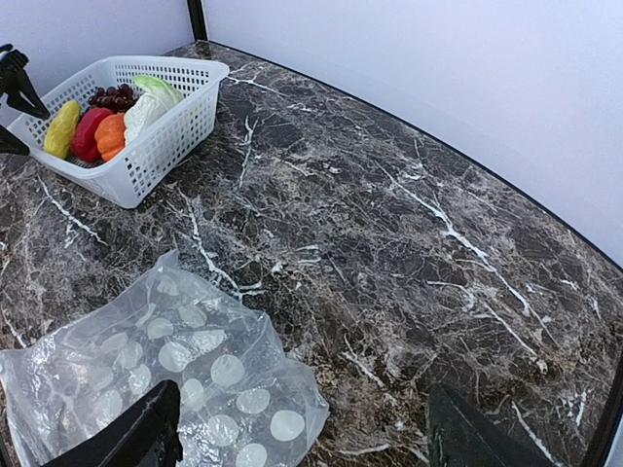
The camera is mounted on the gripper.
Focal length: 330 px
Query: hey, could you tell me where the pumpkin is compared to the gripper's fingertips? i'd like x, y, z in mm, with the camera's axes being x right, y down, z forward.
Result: (-261, -188, 292)
